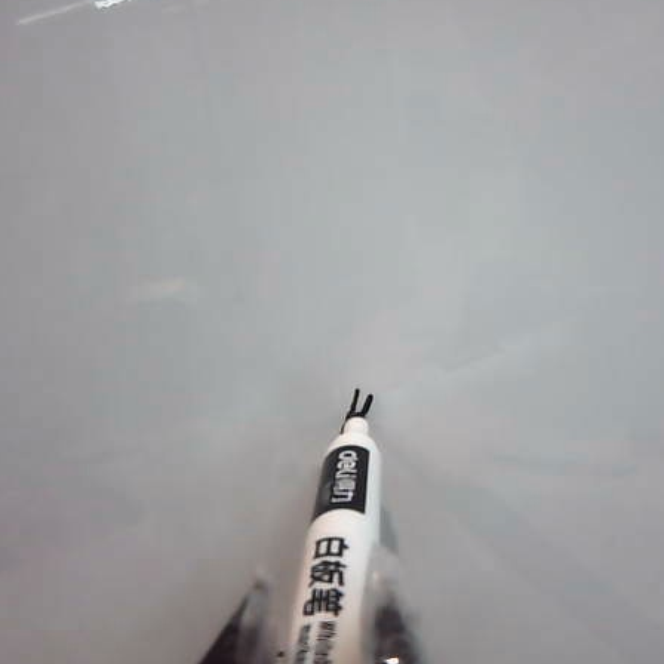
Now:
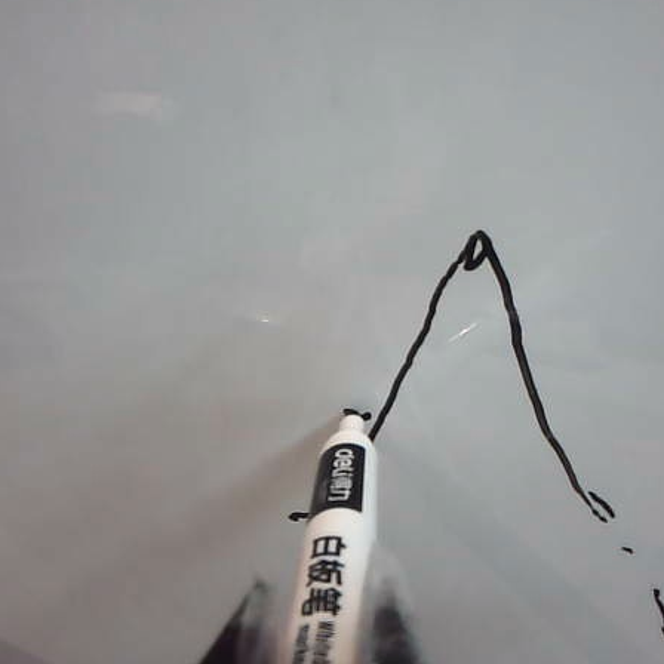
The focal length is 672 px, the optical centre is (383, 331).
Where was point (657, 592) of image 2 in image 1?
out of view
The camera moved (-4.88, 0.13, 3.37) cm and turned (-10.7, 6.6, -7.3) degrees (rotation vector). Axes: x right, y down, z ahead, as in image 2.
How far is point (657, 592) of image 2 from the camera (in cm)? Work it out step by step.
Same point in image 1: out of view, so can't triangulate
Depth by eye ≈ 17.5 cm
